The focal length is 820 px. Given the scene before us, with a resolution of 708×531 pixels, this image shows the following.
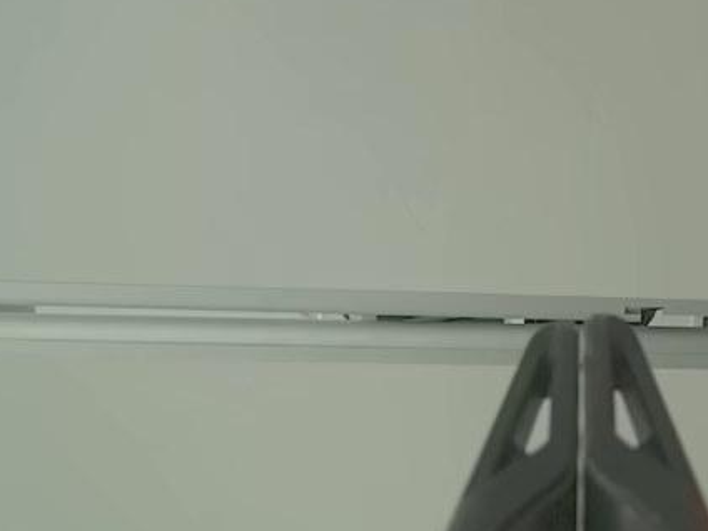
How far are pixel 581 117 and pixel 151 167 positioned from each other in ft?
1.265

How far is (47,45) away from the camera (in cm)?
76.6

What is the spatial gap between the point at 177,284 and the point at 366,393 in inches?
8.18

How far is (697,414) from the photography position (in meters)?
0.750

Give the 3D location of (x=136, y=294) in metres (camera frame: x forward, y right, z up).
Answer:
(0.882, -0.205, -0.027)

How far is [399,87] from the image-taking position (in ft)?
2.252

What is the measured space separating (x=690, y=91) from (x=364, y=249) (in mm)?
326

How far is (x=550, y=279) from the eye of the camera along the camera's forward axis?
73.5 cm

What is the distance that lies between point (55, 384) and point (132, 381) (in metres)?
0.089

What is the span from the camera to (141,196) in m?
0.817

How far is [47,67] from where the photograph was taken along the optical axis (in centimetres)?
77.6

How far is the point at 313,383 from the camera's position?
869mm

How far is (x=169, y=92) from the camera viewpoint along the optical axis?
754 mm

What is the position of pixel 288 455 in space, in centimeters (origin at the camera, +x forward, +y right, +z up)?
(92.9, -6.8, -20.2)

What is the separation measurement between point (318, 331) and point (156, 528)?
0.371 metres

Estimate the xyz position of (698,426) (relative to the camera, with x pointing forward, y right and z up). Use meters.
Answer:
(0.756, 0.330, -0.159)

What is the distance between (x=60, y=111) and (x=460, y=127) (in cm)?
34.8

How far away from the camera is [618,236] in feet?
2.274
